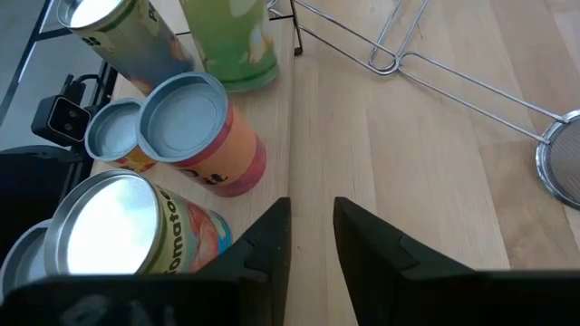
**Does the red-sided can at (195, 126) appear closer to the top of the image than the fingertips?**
yes

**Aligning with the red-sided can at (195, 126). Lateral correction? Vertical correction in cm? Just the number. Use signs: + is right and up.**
[-7.0, 1.3]

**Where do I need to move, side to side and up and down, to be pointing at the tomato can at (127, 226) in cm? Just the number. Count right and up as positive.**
[-9.3, -2.7]

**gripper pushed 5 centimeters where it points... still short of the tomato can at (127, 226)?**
no

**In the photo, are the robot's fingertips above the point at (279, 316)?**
yes

